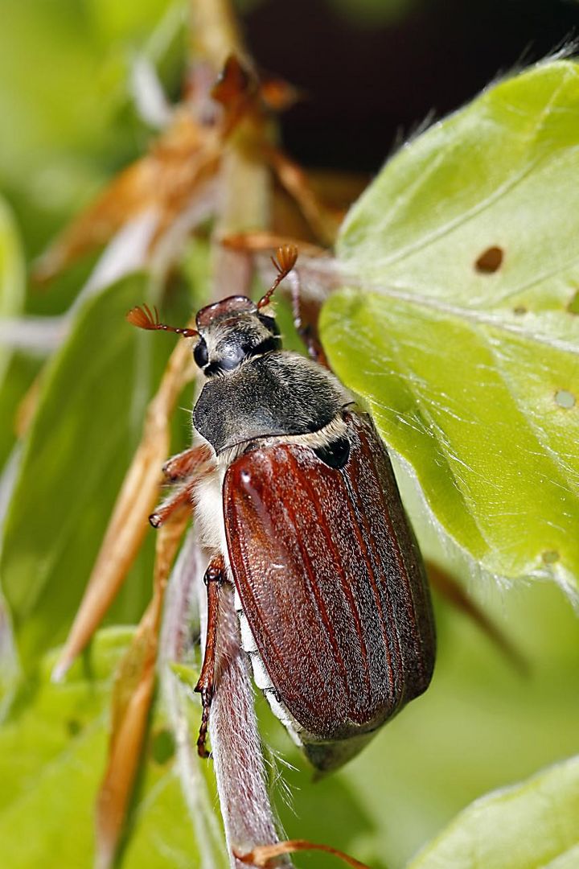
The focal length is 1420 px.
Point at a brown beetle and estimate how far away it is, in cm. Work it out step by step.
Location: (301, 532)
Edge pixels: (232, 297), (362, 745)
Size in pixels = sqrt((362 - 232)**2 + (745 - 297)**2) = 466 px
True size ~ 2.6 cm
Distance from the camera = focal length * true size / size in pixels = 1420 * 2.6 / 466 = 7.9 cm
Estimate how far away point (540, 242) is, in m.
0.081
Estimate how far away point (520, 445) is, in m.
0.076
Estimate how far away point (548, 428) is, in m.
0.076
